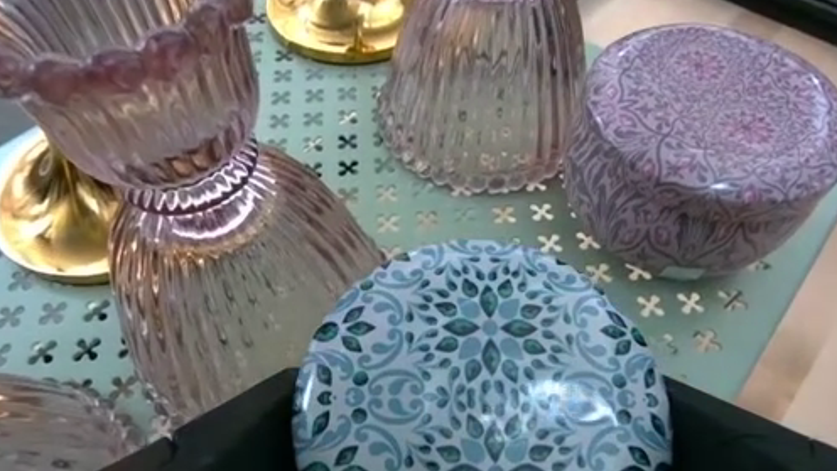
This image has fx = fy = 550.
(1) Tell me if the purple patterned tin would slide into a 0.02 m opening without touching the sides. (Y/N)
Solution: N
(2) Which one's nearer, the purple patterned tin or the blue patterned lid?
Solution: blue patterned lid
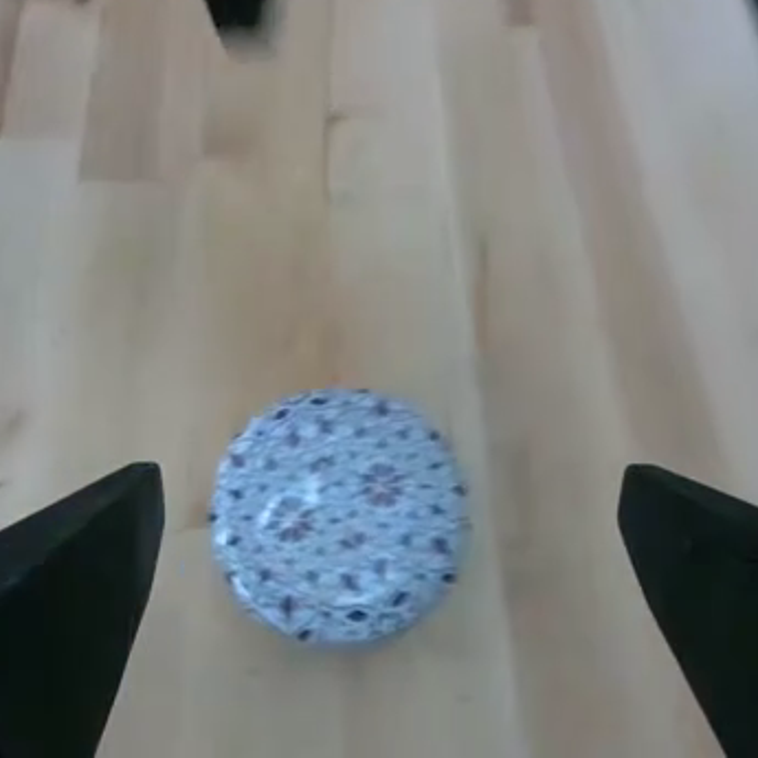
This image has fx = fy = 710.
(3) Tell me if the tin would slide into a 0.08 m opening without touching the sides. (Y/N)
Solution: Y
